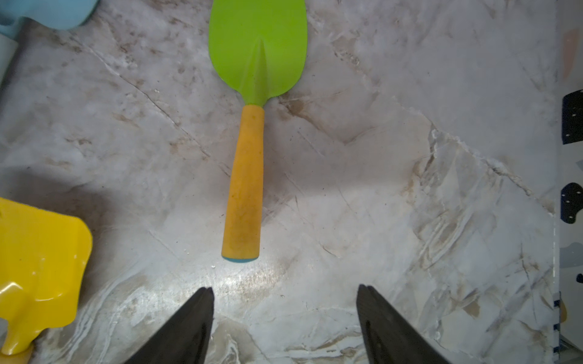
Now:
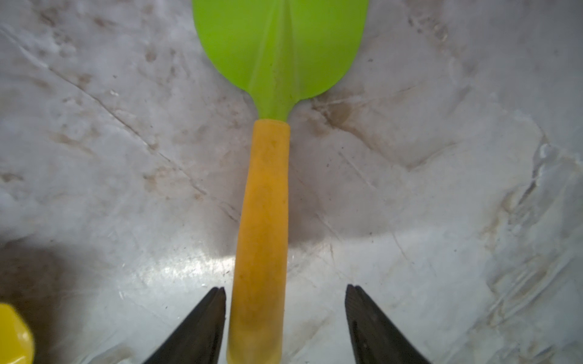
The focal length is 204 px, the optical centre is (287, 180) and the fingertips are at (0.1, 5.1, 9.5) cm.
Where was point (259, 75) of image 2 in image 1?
[245, 81]
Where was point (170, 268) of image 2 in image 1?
[182, 210]
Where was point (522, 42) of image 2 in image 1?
[406, 67]
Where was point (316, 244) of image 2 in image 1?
[285, 195]
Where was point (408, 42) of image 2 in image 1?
[335, 65]
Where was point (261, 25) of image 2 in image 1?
[247, 53]
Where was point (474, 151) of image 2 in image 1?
[387, 133]
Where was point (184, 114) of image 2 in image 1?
[199, 104]
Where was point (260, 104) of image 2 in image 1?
[246, 98]
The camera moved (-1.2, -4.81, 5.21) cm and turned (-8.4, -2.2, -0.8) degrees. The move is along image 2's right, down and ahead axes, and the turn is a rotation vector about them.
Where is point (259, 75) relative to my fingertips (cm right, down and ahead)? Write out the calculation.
Same point in image 1: (245, 81)
Lens distortion: small, but non-square pixels can throw off triangulation
Depth ~ 8.8 cm
Right of the camera ~ -1.2 cm
Down from the camera ~ -4.2 cm
Offset = (right, down, depth) - fingertips = (-1.2, -4.2, 8.8) - (0.1, 5.1, 9.5) = (-1.3, -9.3, -0.7) cm
Between the fingers? no
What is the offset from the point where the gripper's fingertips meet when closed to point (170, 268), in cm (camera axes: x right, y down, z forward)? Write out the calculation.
Same point in image 1: (182, 210)
Lens distortion: small
Corrected for the turn = (182, 210) rotated by (8.4, 2.2, 0.8) degrees = (193, 178)
Disparity in y = 178 - 268 = -90 px
Pixels from centre = 178 - 180 = -2 px
Depth = (focal length * move down - pixels from centre * move ahead) / disparity = (204 * (-4.81) - (-2) * 5.21) / (-90) = (-981.24 - (-10.42)) / (-90) = -970.82 / (-90) = 10.8 cm
Right of the camera ~ -6.2 cm
Down from the camera ~ 4.3 cm
Offset = (right, down, depth) - fingertips = (-6.2, 4.3, 10.8) - (0.1, 5.1, 9.5) = (-6.3, -0.8, 1.3) cm
Between the fingers? no
